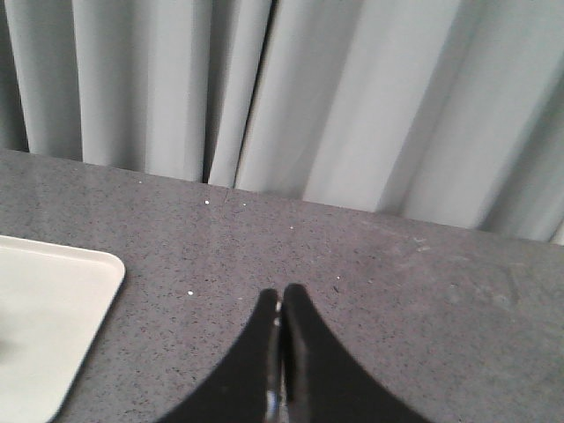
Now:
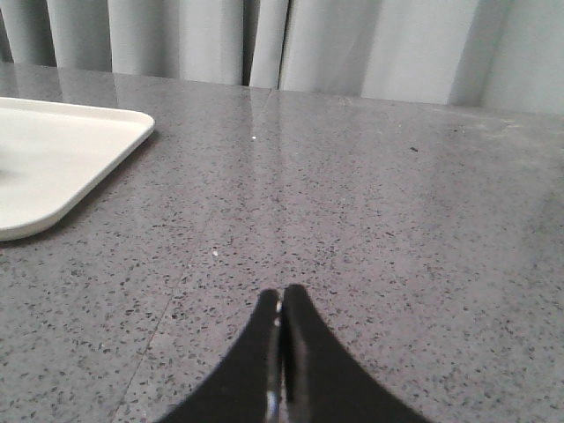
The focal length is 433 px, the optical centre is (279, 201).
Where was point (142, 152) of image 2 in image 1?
[113, 304]
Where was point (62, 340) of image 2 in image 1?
out of view
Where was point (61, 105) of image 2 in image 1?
[42, 243]
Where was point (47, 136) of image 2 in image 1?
[32, 285]
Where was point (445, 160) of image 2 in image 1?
[357, 304]
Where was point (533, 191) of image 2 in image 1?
[415, 347]
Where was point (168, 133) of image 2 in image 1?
[135, 271]
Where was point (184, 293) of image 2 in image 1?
out of view
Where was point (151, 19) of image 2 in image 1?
[121, 120]
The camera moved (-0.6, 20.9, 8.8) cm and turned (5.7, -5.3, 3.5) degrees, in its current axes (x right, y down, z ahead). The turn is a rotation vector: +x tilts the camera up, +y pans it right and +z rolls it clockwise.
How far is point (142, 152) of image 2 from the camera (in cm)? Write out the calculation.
Same point in image 1: (113, 304)
Lens distortion: small
With the camera's turn undone = (113, 304) rotated by (-5.7, 5.3, -3.5) degrees = (161, 356)
Shift in y = 356 − 152 = 204 px
Pixels from centre = 356 − 201 = 155 px
Depth = (focal length × move down − pixels from centre × move ahead) / shift = (433 × 20.9 − 155 × 8.8) / 204 = (9049.7 − 1364) / 204 = 7685.7 / 204 = 37.7 cm
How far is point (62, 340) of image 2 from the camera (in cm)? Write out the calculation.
Same point in image 1: out of view, so can't triangulate
Depth by eye ≈ 19.4 cm
